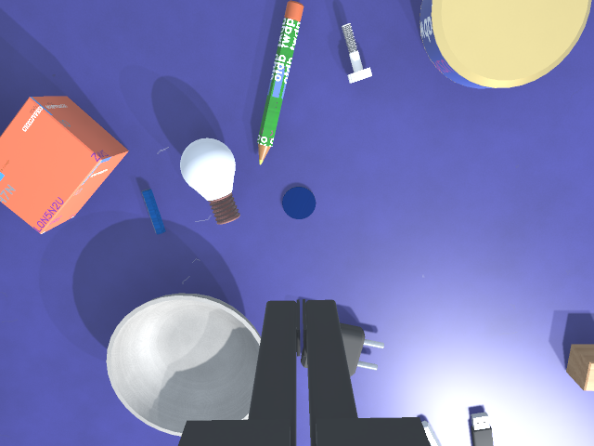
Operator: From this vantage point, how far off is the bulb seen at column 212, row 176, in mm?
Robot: 265 mm from the camera.
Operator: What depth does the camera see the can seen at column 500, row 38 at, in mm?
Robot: About 237 mm.
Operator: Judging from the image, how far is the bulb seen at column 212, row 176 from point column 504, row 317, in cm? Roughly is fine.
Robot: Estimated: 23 cm.
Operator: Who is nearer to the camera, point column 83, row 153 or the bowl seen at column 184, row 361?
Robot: Point column 83, row 153 is closest.
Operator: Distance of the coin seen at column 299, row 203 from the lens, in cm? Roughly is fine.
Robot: Its depth is about 30 cm.
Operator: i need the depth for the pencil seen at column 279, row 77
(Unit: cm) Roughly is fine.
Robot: Around 27 cm.
